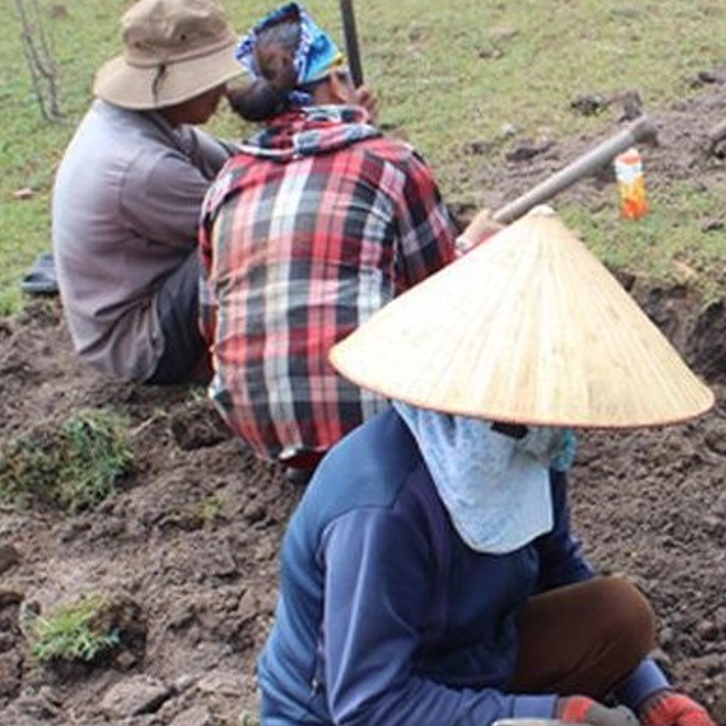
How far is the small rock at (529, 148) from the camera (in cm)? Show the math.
Edges: (505, 153), (552, 147)
Physical size ≈ 20.7 cm
Size in pixels = √((552 − 505)² + (153 − 147)²) = 47 px
Focal length ≈ 1450 px
Distance from the camera = focal length × physical size ÷ size in pixels = 1450 × 20.7 ÷ 47 = 638.6 cm
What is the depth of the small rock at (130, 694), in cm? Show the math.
Edges: (99, 707), (168, 687)
Physical size ≈ 17.5 cm
Size in pixels = √((168 − 99)² + (707 − 687)²) = 72 px
Distance from the camera = focal length × physical size ÷ size in pixels = 1450 × 17.5 ÷ 72 = 352.4 cm
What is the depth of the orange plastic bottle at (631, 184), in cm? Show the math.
Edges: (627, 150), (636, 219)
Physical size ≈ 27.0 cm
Size in pixels = √((636 − 627)² + (219 − 150)²) = 70 px
Distance from the camera = focal length × physical size ÷ size in pixels = 1450 × 27.0 ÷ 70 = 559.3 cm
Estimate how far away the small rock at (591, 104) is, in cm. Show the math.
Edges: (569, 107), (607, 102)
Physical size ≈ 18.4 cm
Size in pixels = √((607 − 569)² + (107 − 102)²) = 38 px
Distance from the camera = focal length × physical size ÷ size in pixels = 1450 × 18.4 ÷ 38 = 702.1 cm
